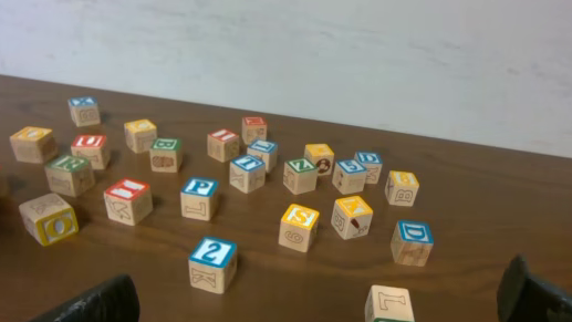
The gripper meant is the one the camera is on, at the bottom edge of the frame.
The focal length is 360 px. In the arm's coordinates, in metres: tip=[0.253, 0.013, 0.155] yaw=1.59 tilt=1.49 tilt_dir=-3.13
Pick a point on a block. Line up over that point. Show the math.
Block: pixel (214, 256)
Spot straight below the gripper: below the image
Offset right in the image ≈ -0.067 m
Offset up in the image ≈ 0.150 m
Image right, in the arm's axes = (cos(yaw), sin(yaw)) = (cos(1.59), sin(1.59)) = (-0.019, 1.000)
Image up, in the arm's axes = (-sin(yaw), cos(yaw)) = (-1.000, -0.019)
Move = offset right × image right + offset up × image up = -0.067 × (-0.019, 1.000) + 0.150 × (-1.000, -0.019) = (-0.149, -0.070) m
Goal = tip + move = (0.253, 0.013) + (-0.149, -0.070) = (0.104, -0.057) m
Length of the move = √((-0.149)² + (-0.070)²) = 0.165 m
Lined up already (within 0.02 m)? 0.165 ≥ 0.02, so no
